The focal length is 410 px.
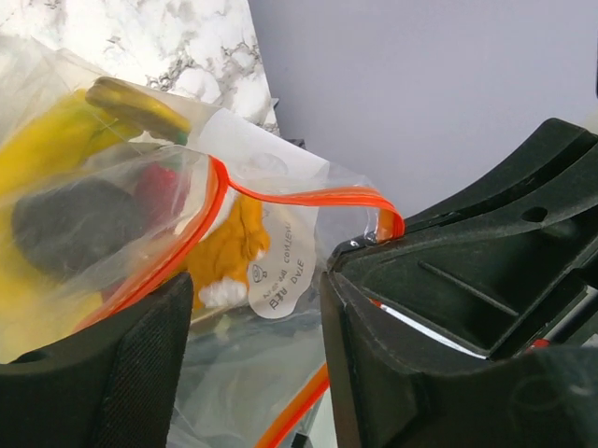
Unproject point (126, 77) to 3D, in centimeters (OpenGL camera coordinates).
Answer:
(-15.9, 13.6, -36.4)

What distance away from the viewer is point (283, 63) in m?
0.637

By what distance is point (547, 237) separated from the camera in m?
0.169

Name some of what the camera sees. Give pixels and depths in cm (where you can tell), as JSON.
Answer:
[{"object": "banana", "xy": [17, 176], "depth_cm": 21.6}, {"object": "dark brown round fruit", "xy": [68, 224]}]

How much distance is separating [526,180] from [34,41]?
33.0 centimetres

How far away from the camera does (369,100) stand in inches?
24.96

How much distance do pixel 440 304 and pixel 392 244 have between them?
4.0cm

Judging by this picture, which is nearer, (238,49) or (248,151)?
(248,151)

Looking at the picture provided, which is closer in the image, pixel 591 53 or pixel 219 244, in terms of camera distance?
pixel 219 244

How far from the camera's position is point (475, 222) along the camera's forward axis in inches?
6.61

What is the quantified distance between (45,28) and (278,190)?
261mm

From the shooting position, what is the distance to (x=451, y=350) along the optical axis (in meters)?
0.079

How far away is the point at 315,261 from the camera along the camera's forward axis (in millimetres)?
184

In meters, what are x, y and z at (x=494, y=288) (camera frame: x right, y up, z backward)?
(0.085, -0.028, -0.181)

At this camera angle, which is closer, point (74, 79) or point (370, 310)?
point (370, 310)

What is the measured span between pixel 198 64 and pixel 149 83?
86 mm

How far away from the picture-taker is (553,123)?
0.606 ft

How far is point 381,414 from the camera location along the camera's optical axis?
0.250 ft
